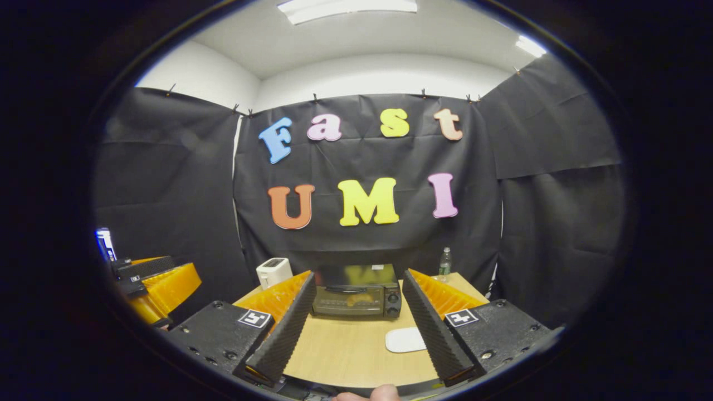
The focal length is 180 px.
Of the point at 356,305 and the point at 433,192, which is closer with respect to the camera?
the point at 356,305

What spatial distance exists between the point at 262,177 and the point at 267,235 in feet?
1.411

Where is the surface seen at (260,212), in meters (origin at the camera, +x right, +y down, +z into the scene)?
(-0.620, 0.055, 1.023)

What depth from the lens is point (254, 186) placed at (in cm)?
100.4

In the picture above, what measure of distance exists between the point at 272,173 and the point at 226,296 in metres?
1.019

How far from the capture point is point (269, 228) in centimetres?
104.2

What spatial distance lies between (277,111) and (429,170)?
114.7 cm

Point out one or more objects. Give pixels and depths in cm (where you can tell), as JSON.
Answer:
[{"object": "clear plastic bottle", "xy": [444, 263]}, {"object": "flat white oval plate", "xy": [405, 340]}, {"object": "white toaster", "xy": [273, 272], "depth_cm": 73.8}, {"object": "light wooden table", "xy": [345, 351]}, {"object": "glass door", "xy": [356, 292]}]

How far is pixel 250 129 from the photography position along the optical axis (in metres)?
0.987

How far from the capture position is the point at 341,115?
3.453 feet

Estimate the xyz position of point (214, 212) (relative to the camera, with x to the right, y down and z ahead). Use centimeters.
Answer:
(-89.2, 5.3, 84.3)

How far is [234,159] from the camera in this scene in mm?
955

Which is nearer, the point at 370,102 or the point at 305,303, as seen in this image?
the point at 305,303

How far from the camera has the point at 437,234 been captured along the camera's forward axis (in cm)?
100.1

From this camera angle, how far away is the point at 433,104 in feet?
3.377

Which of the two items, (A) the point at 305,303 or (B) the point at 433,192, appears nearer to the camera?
(A) the point at 305,303

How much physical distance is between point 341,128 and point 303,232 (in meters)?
0.787

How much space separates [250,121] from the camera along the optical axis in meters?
0.986
